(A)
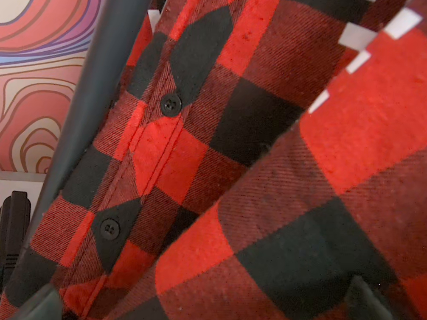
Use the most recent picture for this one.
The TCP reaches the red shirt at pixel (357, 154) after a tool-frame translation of 5 centimetres right, 5 centimetres up and 1 centimetre forward.
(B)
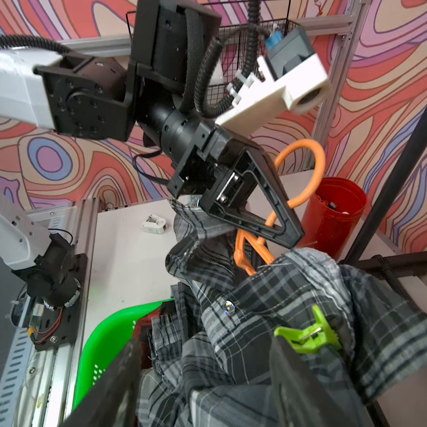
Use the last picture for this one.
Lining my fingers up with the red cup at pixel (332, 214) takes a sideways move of 24 centimetres right.
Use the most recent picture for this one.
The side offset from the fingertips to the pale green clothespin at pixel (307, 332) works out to 6 centimetres right.
